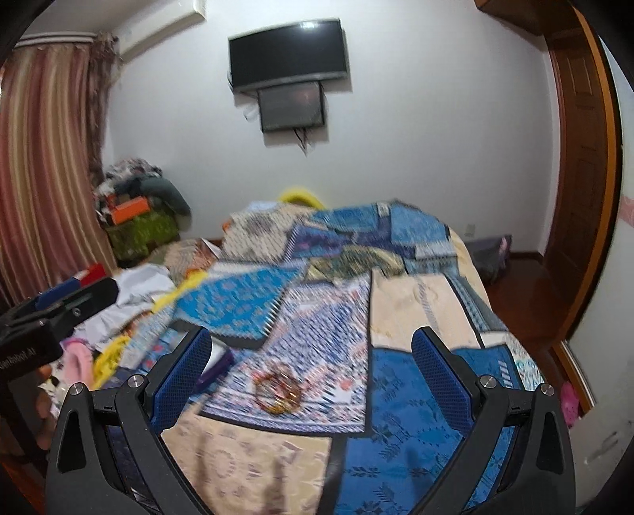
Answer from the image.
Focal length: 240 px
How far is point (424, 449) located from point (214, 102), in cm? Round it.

189 centimetres

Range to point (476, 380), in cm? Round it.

7 centimetres

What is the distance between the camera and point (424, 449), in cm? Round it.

14 centimetres

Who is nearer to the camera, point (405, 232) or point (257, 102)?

point (405, 232)

